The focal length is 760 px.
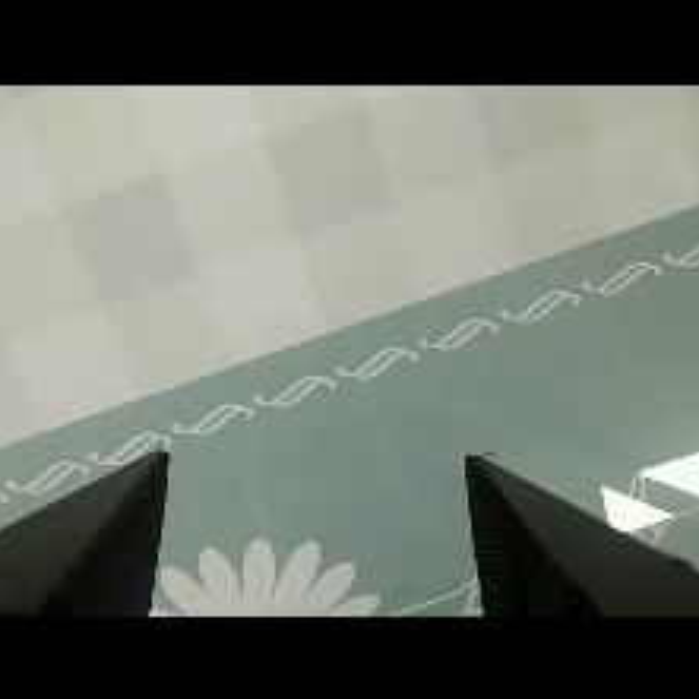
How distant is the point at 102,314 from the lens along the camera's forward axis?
291 millimetres

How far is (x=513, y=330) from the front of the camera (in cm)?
31.5

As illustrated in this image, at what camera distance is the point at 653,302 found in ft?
1.05

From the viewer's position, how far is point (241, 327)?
300 mm

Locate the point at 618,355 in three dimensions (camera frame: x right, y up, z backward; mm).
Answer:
(113, -3, -324)

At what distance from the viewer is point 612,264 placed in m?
0.31

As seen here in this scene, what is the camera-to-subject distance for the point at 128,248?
28.6 cm

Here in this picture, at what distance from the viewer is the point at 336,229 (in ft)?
0.97

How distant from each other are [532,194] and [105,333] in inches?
6.91

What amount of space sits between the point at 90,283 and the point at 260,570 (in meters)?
0.14

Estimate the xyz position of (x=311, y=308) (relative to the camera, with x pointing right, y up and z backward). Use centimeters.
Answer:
(-1.5, 1.6, -30.2)

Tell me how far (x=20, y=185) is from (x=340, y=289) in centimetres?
12.5

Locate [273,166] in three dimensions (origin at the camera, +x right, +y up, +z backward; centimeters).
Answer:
(-2.8, 6.9, -28.5)

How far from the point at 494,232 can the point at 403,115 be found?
0.191 feet

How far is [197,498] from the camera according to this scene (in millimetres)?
314

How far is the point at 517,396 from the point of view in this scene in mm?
323

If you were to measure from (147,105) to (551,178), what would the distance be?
0.16m

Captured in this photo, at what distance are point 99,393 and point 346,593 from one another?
138 mm
